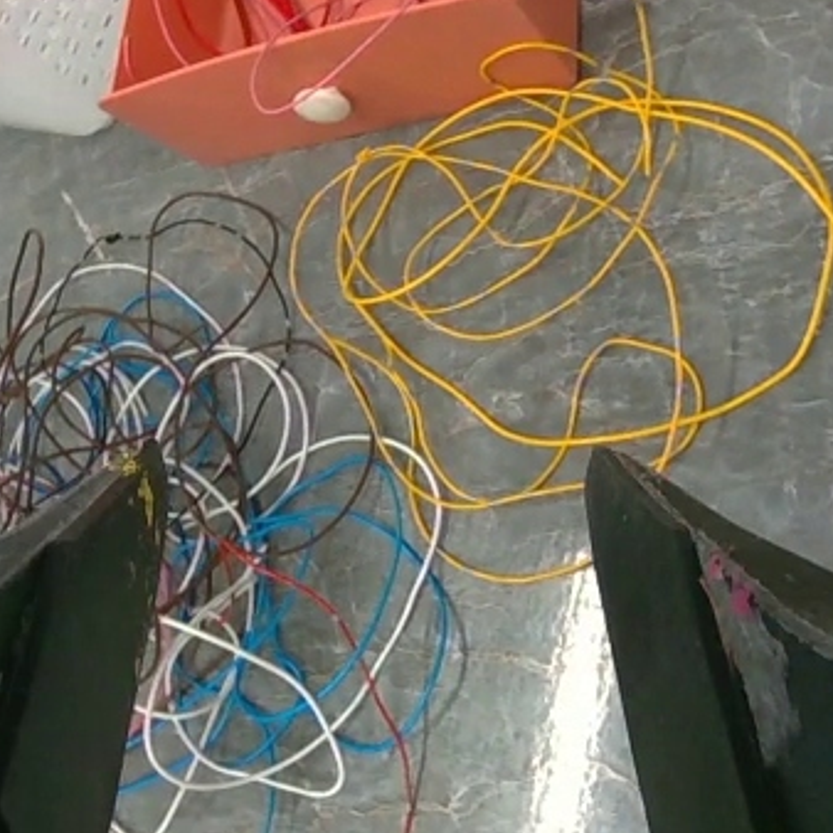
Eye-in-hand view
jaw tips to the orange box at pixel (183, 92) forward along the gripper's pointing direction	235 mm
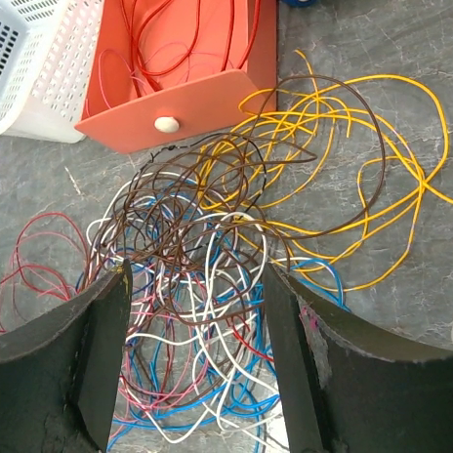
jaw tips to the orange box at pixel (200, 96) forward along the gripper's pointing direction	188 mm
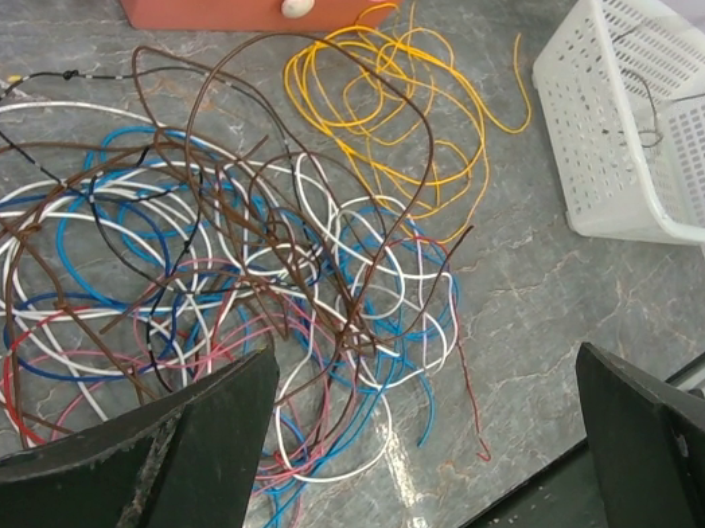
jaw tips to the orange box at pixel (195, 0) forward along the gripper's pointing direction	231 mm
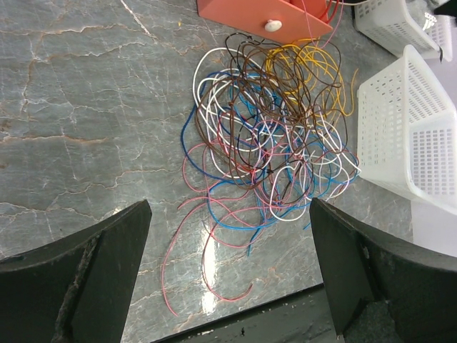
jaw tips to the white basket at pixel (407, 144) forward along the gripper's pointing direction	227 mm
